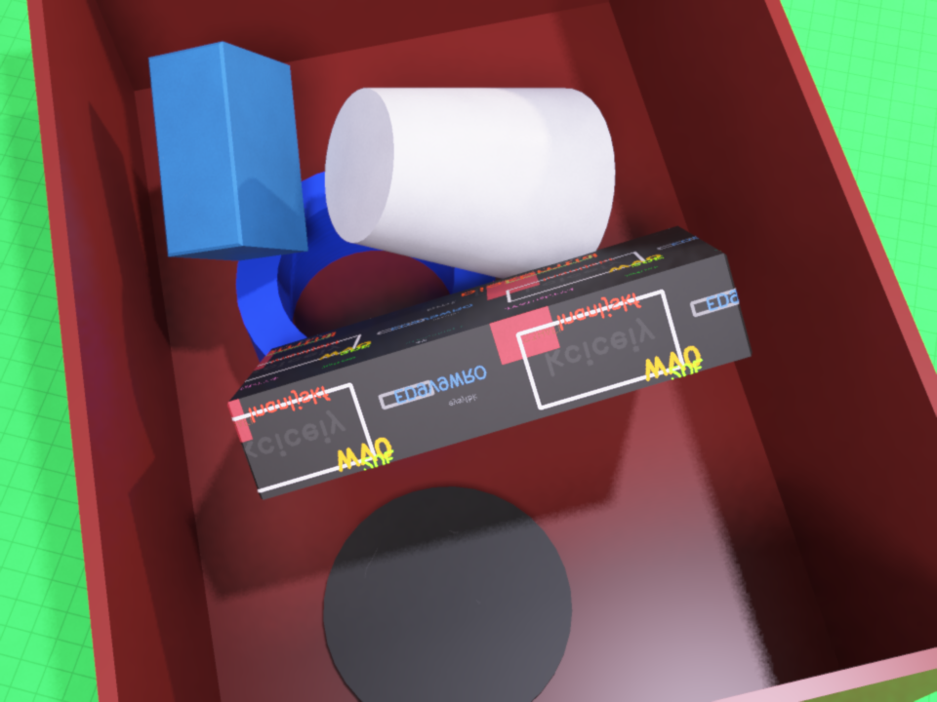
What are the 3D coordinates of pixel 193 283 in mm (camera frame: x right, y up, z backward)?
(-129, 32, -577)

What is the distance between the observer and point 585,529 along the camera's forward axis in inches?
20.75

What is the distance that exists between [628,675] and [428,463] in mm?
123

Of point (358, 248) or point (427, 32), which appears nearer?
point (358, 248)

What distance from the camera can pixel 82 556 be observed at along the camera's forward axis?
52.7 centimetres

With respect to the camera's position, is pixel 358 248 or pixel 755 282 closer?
pixel 755 282

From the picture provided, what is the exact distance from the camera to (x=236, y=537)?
1.727 ft

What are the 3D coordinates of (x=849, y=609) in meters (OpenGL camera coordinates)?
(0.148, -0.101, -0.477)

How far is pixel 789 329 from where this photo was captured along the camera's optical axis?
0.48 meters

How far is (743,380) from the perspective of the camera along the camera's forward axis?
55.1cm

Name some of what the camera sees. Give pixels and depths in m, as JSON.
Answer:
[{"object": "cup", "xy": [471, 175], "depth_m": 0.446}, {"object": "block", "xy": [227, 154], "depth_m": 0.467}]

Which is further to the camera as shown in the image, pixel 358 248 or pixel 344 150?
pixel 358 248

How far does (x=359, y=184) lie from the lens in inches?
17.97

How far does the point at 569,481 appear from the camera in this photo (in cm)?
53.6

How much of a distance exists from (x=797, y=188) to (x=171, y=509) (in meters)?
0.27

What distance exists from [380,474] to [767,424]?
0.17m

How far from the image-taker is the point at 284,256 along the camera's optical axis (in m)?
0.53

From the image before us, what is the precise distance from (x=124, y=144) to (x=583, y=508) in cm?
26.2
